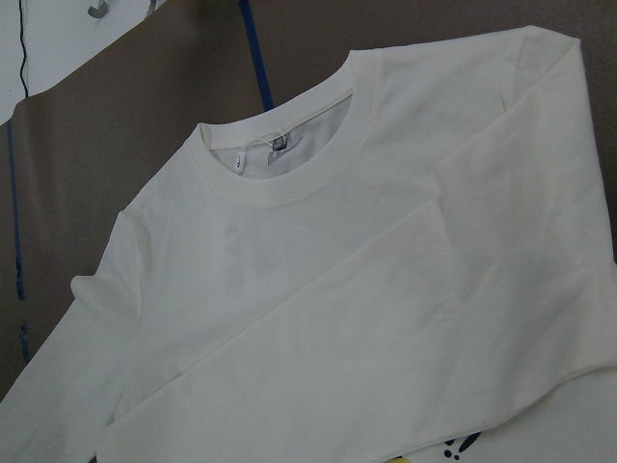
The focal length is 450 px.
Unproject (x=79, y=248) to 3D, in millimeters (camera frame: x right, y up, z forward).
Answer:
(-264, -21, 512)

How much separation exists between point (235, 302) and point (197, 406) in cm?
10.2

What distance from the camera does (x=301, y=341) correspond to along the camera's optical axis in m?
0.364

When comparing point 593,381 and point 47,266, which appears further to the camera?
point 47,266

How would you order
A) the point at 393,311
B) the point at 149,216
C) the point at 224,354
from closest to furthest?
1. the point at 393,311
2. the point at 224,354
3. the point at 149,216

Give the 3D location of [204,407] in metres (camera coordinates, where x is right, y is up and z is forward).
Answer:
(-0.094, -0.159, 0.401)

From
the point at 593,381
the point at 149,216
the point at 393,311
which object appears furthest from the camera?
the point at 149,216

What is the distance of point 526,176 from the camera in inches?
11.85

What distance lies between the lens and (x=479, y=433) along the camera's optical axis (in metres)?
0.295

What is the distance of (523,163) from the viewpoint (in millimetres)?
303

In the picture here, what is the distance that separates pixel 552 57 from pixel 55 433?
595 millimetres

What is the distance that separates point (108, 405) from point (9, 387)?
0.181 metres

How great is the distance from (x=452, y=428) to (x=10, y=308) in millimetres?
542

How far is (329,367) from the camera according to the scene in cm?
35.0

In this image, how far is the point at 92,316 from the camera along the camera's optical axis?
0.488 metres

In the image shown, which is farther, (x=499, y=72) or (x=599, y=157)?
(x=499, y=72)

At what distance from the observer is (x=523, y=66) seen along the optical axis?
1.029ft

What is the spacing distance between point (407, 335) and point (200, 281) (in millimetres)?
202

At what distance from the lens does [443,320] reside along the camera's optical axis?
31.3cm

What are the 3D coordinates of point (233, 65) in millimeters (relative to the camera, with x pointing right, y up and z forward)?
(-75, 162, 438)

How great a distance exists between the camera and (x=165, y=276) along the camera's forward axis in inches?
17.49

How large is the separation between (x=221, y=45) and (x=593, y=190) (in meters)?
0.355

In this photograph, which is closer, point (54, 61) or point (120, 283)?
point (120, 283)
